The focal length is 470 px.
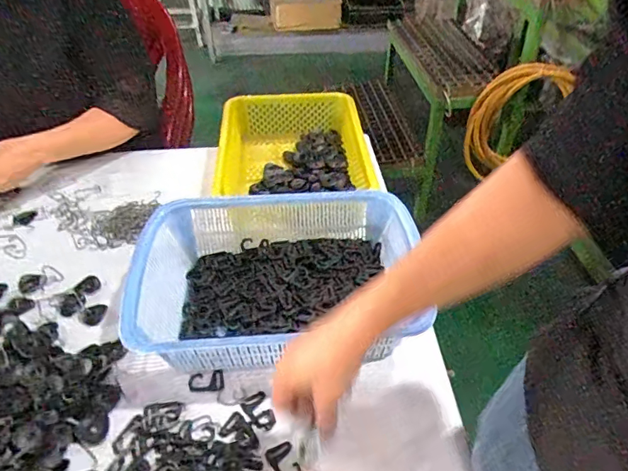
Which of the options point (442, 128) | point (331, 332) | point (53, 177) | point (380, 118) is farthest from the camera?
point (380, 118)

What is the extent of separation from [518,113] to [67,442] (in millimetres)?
1431

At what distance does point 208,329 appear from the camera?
2.051ft

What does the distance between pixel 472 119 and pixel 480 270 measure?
1.135 m

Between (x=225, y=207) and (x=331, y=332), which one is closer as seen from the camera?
(x=331, y=332)

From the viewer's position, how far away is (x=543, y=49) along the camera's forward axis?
1.316 m

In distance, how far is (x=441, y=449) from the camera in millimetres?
516

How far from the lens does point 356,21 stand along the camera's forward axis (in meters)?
2.666

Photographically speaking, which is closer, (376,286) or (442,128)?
(376,286)

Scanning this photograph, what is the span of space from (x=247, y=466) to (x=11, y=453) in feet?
0.780

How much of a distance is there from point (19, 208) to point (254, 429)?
58.7 centimetres

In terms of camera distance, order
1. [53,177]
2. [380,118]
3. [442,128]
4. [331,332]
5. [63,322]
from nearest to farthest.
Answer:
[331,332]
[63,322]
[53,177]
[442,128]
[380,118]

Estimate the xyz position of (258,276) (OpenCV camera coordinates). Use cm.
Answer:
(-7.9, 5.9, 68.1)

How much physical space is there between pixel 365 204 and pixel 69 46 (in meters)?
0.681

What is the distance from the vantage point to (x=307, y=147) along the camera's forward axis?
93.9 centimetres

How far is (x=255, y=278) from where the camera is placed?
2.232ft

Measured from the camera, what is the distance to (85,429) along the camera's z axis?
21.10 inches

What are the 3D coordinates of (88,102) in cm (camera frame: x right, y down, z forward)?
(-52.7, -31.2, 112.6)

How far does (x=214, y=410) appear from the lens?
554mm

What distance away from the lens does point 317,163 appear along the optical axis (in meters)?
0.902

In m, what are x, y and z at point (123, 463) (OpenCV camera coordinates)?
(-0.201, 0.242, 0.509)

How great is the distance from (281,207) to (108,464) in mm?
380
